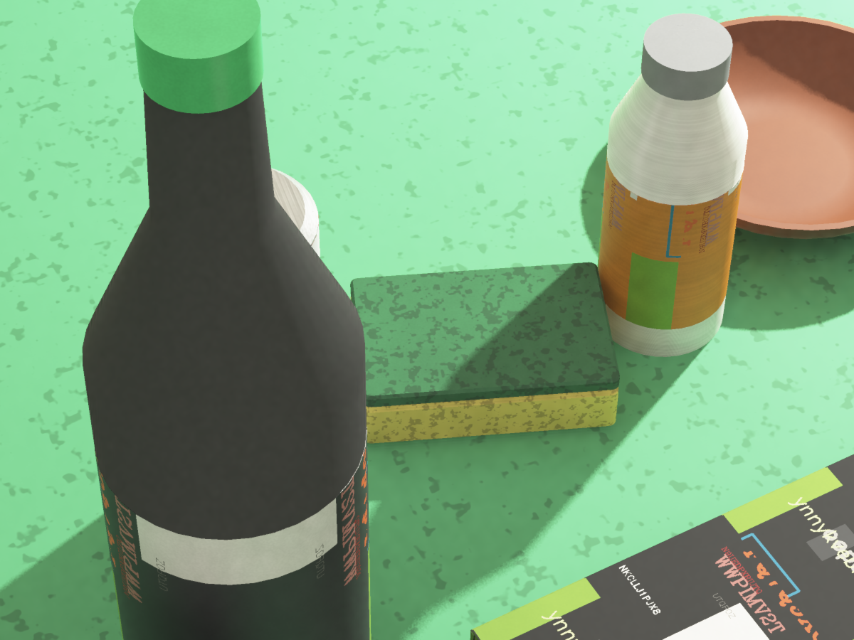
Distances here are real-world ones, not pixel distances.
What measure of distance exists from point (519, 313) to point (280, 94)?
17.6 centimetres

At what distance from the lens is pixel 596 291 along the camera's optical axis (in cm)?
89.5

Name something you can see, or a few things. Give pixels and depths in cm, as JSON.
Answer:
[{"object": "bottle", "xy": [672, 191], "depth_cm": 84.7}]

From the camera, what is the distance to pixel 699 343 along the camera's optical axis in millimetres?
910

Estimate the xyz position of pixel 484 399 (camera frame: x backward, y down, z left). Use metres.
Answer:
(-0.868, 0.028, -0.020)

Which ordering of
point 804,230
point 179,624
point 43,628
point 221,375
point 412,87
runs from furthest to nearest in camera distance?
point 412,87, point 804,230, point 43,628, point 179,624, point 221,375

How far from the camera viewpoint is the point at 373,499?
33.98 inches

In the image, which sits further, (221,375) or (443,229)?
(443,229)

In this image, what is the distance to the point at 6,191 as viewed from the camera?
0.97 metres

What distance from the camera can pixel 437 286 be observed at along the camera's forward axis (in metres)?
0.90

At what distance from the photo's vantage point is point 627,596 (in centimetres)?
80.5

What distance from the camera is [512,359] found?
0.87 meters

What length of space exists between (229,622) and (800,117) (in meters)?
0.40

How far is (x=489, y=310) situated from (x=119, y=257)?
0.500 ft

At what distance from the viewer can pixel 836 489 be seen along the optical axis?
0.84 m

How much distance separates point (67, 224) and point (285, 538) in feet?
1.05

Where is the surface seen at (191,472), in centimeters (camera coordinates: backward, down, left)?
(-64.2, 4.0, 6.1)

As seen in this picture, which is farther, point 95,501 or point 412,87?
point 412,87
